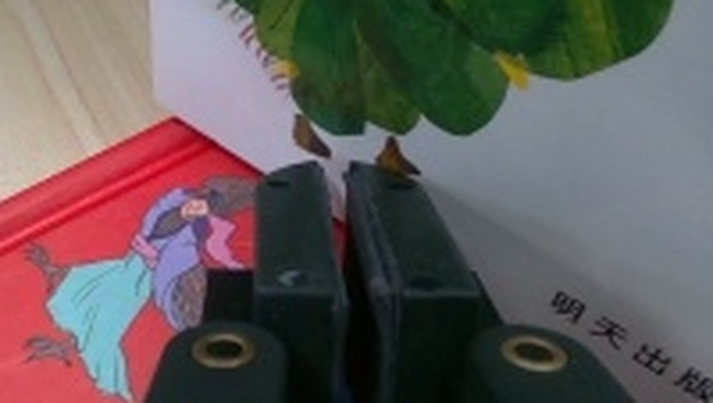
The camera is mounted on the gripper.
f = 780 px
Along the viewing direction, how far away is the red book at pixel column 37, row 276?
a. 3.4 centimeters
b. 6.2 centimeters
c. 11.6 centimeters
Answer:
c.
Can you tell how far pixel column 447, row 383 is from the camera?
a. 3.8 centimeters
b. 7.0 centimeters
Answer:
b.
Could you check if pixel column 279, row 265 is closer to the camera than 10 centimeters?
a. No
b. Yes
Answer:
b.
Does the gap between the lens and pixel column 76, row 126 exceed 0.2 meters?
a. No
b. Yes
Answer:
a.
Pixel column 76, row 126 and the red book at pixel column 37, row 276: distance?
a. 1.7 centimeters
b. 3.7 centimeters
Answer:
b.
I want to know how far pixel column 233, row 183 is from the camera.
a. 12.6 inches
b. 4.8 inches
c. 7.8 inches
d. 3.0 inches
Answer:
b.
